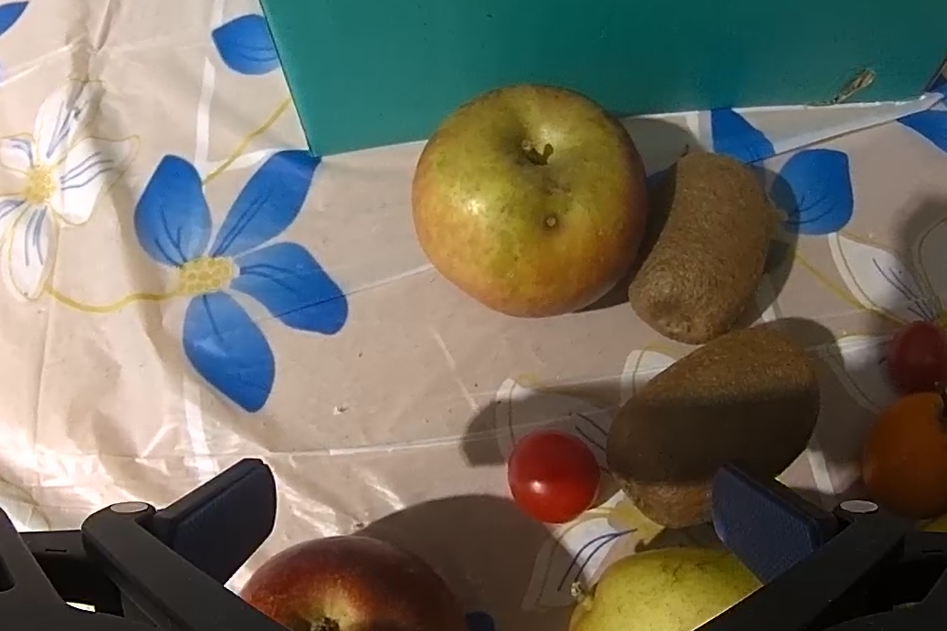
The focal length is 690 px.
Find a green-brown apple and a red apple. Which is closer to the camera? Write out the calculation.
Green-brown apple: pixel (527, 185), depth ≈ 18.1 cm
Red apple: pixel (354, 594), depth ≈ 14.7 cm
Compare the depths: 14.7 < 18.1
Closer to the camera: red apple
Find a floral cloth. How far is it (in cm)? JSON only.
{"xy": [86, 280], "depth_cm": 22.9}
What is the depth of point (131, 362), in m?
0.216
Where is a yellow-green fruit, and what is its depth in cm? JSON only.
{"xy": [649, 598], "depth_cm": 14.6}
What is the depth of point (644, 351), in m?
0.222
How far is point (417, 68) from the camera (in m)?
0.217
